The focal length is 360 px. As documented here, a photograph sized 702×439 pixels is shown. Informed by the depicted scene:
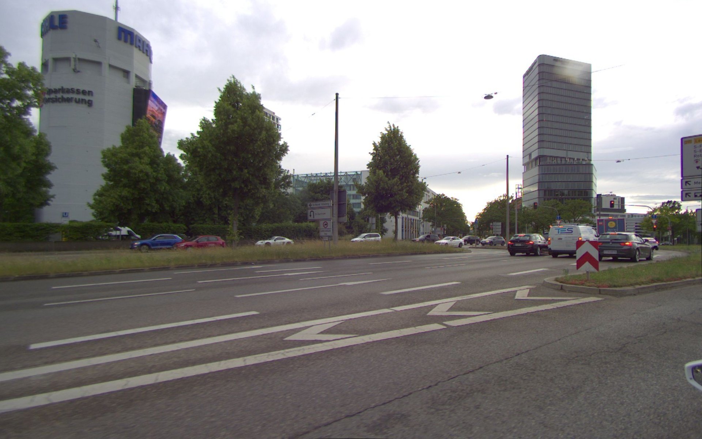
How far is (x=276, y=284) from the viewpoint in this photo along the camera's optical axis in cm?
917

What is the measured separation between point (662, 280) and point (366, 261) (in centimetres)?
999

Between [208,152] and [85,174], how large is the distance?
50941mm

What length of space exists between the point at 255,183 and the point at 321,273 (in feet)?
35.4

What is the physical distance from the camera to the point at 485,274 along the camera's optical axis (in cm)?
1070

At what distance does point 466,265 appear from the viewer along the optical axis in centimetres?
1375

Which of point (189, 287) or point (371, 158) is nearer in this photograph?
point (189, 287)

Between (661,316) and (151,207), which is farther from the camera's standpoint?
(151,207)

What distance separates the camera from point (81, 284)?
33.0ft

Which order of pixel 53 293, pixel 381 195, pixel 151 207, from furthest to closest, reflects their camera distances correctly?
pixel 151 207 → pixel 381 195 → pixel 53 293

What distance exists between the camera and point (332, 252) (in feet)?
72.2

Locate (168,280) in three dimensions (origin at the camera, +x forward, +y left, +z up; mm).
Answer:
(10354, 5341, -1619)

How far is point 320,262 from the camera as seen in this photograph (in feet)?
52.7

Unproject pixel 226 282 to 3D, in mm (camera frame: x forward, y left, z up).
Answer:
(9730, 3450, -1559)

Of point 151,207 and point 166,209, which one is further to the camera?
point 166,209

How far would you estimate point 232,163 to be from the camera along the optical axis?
64.0ft

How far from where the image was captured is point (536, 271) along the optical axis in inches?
444

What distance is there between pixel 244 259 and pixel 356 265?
6.56 meters

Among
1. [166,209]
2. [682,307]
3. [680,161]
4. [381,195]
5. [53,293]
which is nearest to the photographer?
[682,307]

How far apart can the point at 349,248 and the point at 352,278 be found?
12.9 meters

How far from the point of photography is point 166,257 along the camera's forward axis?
16254 mm

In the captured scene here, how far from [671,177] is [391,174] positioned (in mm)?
17715

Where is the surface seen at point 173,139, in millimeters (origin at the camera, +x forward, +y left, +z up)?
(17873, 8941, 3956)
